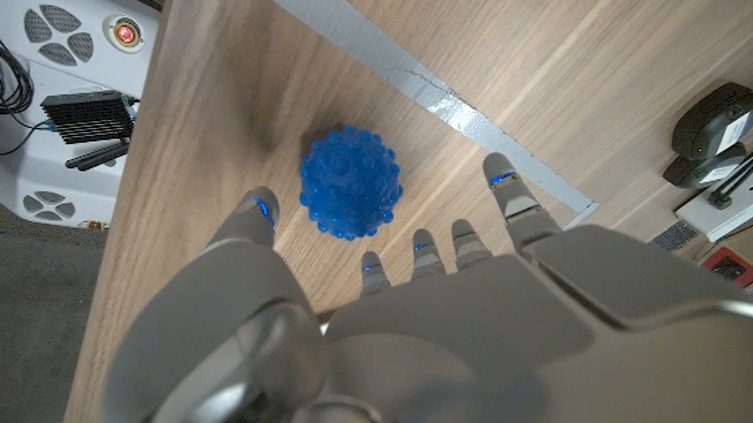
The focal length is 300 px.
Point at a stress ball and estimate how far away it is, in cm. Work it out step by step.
Position in the image: (352, 183)
Endpoints: (302, 165), (396, 201)
Size in the image = sqrt((396 - 302)^2 + (201 - 165)^2) = 101 px
True size: about 5.6 cm
Depth = focal length * true size / size in the image = 300 * 5.6 / 101 = 16.6 cm
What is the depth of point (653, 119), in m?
0.289
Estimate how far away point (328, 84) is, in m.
0.172
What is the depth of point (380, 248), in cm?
29.0
